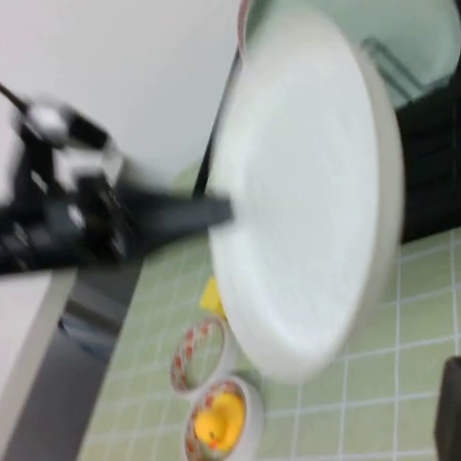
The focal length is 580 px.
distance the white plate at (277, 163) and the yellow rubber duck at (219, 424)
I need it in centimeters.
26.8 centimeters

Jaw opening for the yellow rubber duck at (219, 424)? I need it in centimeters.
4.7 centimeters

